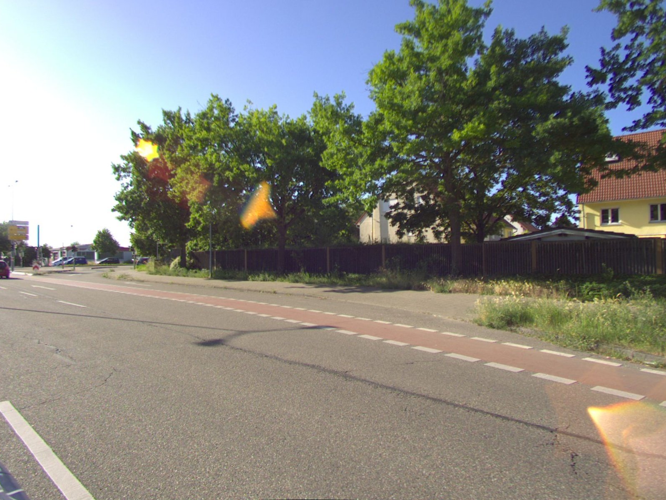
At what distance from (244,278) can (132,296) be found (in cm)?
1035

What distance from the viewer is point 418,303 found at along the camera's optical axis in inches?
557

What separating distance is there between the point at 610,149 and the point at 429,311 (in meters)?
7.53

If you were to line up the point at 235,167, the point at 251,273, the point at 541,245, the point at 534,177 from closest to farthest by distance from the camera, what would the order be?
the point at 541,245, the point at 534,177, the point at 235,167, the point at 251,273

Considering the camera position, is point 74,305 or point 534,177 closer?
point 74,305

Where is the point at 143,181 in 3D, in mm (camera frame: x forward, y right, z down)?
(30987, -14483, -5111)

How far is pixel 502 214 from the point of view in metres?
23.1

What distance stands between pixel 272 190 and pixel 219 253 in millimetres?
11919

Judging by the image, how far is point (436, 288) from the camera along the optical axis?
17.4 meters

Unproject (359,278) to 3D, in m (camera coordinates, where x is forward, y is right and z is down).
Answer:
(22.61, 1.42, 1.53)

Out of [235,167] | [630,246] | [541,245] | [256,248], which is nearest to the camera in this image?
[630,246]

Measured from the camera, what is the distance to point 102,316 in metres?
10.5

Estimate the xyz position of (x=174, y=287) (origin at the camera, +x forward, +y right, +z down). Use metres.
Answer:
(23.31, -9.08, 2.07)

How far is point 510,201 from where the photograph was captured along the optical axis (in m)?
24.6

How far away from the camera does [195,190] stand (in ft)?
88.0

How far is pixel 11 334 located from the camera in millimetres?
7776

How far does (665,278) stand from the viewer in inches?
565

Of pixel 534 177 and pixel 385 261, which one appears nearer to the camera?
pixel 534 177

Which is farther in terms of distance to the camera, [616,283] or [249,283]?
[249,283]

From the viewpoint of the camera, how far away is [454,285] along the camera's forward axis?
16.8 metres

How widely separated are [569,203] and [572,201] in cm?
228

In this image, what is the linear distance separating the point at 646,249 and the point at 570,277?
8.34 ft

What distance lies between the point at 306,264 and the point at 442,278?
36.3 ft
